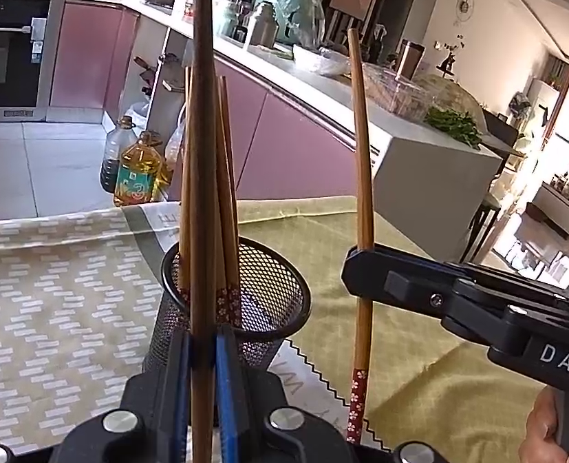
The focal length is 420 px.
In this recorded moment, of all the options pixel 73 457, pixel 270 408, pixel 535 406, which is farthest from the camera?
pixel 535 406

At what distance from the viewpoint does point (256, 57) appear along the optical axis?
3.622 ft

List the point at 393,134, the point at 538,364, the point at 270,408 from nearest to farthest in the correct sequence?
the point at 270,408
the point at 538,364
the point at 393,134

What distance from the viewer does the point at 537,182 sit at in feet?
17.610

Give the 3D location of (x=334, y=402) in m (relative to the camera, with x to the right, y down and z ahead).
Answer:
(0.043, 0.132, 0.313)

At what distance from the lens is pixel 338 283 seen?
1.486 ft

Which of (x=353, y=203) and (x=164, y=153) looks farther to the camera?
(x=164, y=153)

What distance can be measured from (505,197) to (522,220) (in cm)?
138.0

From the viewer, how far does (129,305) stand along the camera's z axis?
0.319 metres

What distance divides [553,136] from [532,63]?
1.272 meters

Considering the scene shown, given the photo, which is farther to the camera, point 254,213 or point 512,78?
point 512,78

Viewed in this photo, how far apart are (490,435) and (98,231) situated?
16.40 inches

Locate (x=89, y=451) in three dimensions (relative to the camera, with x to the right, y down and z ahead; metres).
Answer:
(-0.034, 0.041, 0.064)

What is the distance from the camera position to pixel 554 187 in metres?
4.500

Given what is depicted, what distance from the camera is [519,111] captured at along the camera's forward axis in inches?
239.03

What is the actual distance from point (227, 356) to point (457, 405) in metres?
0.336

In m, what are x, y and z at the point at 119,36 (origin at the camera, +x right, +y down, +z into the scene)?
(-0.870, -1.090, 2.035)

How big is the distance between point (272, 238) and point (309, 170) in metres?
0.544

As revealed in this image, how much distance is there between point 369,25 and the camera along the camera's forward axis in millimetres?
3853

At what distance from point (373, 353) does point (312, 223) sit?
206 mm

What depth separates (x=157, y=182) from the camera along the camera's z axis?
5.561 feet

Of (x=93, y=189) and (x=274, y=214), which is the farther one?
(x=93, y=189)

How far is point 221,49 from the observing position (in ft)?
4.027
